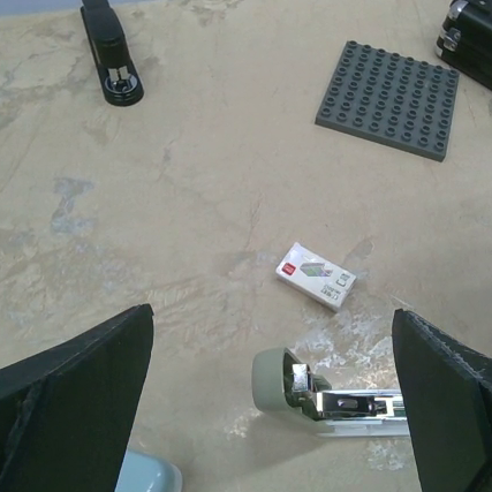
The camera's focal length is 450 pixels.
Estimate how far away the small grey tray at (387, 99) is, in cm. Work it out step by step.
Real size ≈ 12.5 cm
Edges: (330, 80), (450, 117)
Size in the image = sqrt((450 - 330)^2 + (117 - 80)^2) = 126 px
Depth = focal length * real size / size in the image = 450 * 12.5 / 126 = 44.6 cm
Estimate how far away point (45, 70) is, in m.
0.433
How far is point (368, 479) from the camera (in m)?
0.282
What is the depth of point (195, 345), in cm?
31.4
